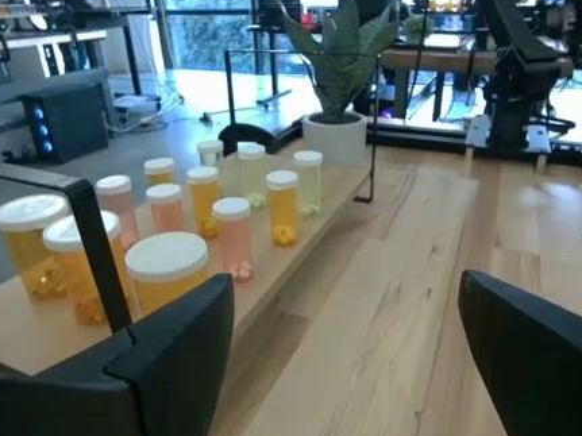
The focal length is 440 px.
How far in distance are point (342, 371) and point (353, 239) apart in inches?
7.52

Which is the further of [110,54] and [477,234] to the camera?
[110,54]

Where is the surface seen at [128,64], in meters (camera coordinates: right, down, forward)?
(-1.308, -1.247, 3.570)

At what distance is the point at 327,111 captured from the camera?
0.642 metres

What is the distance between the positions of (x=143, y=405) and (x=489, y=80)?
2.441 feet

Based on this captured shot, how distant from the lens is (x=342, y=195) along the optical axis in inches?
18.77

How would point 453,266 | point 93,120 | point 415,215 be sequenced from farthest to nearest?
point 93,120 > point 415,215 > point 453,266

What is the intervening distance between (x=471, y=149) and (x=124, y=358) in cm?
71.2

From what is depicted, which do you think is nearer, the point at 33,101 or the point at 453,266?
the point at 453,266

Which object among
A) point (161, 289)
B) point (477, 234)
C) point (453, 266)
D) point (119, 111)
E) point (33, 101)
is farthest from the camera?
point (119, 111)

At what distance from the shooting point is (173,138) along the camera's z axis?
318.5 cm

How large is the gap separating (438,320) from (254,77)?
11.469 ft

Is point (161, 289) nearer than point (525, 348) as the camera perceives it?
No

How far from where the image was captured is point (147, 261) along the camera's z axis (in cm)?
24.8

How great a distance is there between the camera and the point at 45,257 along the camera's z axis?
1.008 feet

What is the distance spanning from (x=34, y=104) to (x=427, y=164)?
2770mm

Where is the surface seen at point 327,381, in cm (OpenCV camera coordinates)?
(2.6, 11.6, 31.0)

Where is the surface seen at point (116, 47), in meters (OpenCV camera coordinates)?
(-1.437, -1.409, 3.647)

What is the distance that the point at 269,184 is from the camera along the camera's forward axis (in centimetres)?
35.9

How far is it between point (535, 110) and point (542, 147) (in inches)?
2.55

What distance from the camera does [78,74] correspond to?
2.959 meters

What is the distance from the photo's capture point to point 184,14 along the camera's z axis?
3.697 meters

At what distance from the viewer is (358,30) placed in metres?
0.571
